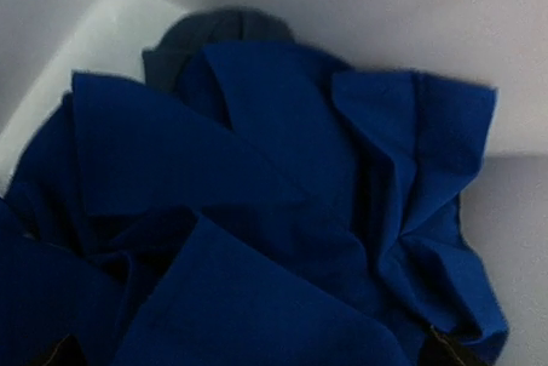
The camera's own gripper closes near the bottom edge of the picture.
Input: fingertips to the royal blue pleated cloth garment at (317, 173), forward component along the approach axis only?
A: 80 millimeters B: 44 millimeters
Output: A
Input: Per the end effector's camera, does it need to go up or down to point at the royal blue pleated cloth garment at (317, 173)?
A: up B: down
Output: A
Input: does the gripper need to shift right to line up with the royal blue pleated cloth garment at (317, 173)
A: No B: Yes
Output: B
